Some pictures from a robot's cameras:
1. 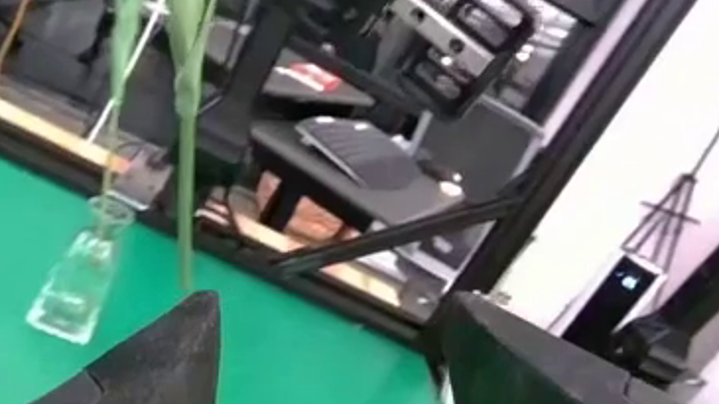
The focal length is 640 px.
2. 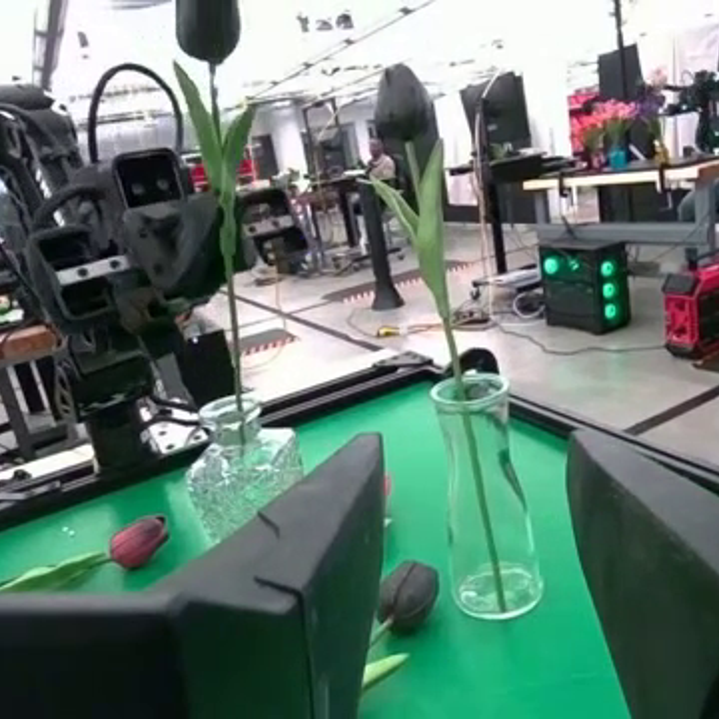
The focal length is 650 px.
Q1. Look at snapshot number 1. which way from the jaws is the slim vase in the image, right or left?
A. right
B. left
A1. B

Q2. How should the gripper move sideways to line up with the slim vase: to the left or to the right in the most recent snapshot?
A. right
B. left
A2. A

